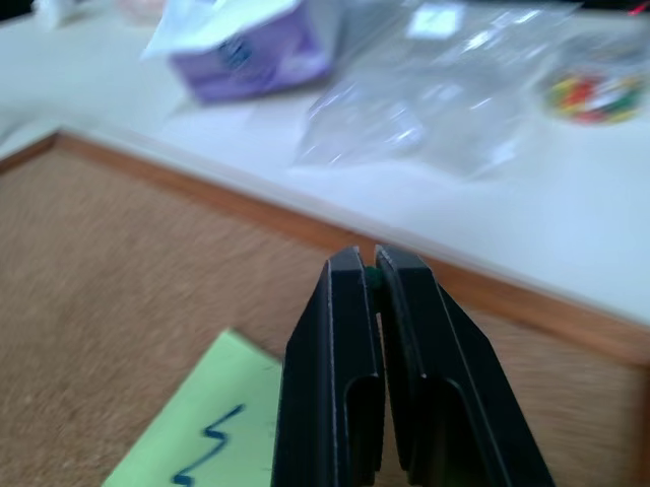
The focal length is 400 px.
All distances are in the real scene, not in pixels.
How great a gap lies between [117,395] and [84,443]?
1.8cm

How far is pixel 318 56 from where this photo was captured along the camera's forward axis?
0.30 meters

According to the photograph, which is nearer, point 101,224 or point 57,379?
point 57,379

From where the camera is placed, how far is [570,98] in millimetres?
281

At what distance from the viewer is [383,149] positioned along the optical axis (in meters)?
0.27

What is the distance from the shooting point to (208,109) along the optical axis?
13.88 inches

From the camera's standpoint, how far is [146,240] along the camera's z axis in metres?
0.21

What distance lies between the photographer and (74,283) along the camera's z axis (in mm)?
192

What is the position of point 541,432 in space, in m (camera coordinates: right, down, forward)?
(0.073, 0.062, 0.129)

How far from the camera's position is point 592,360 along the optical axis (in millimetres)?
146

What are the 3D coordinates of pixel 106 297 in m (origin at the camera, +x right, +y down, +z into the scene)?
(-0.100, 0.026, 0.184)

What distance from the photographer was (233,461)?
5.10 inches

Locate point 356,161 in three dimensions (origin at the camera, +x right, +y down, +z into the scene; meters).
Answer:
(0.025, -0.055, 0.268)

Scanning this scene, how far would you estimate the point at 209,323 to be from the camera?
0.17 m

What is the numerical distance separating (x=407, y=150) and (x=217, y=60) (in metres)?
0.16

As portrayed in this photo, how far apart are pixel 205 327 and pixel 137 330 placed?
0.03m

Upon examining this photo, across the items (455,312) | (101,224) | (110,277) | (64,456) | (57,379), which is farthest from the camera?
(101,224)

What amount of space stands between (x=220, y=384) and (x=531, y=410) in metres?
0.11

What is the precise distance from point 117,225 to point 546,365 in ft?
0.71

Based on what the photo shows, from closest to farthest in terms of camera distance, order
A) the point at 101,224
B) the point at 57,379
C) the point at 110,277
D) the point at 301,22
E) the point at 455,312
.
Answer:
the point at 455,312
the point at 57,379
the point at 110,277
the point at 101,224
the point at 301,22

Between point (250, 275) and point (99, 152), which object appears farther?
point (99, 152)

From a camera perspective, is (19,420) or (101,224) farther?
(101,224)

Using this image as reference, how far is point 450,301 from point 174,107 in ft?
1.17
